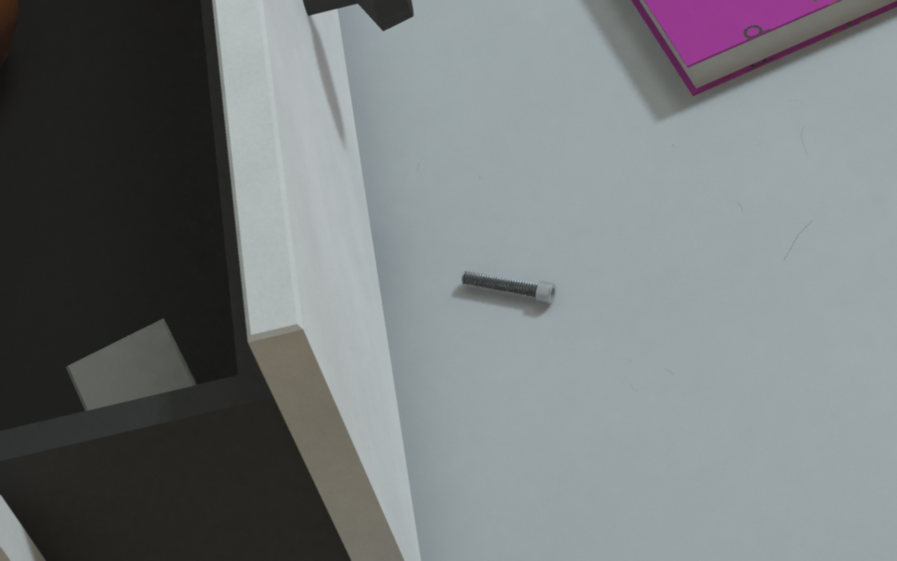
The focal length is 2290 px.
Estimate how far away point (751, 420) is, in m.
0.613
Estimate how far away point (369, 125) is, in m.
0.703
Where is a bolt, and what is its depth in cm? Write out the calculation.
Position in the image: (510, 285)
Edges: (461, 276), (555, 294)
Size in the image = √((555 - 461)² + (294 - 276)²) = 96 px
Real size ≈ 2.9 cm
Distance from the camera = focal length · real size / size in the image = 2290 · 2.9 / 96 = 69.2 cm
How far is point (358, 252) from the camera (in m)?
0.614
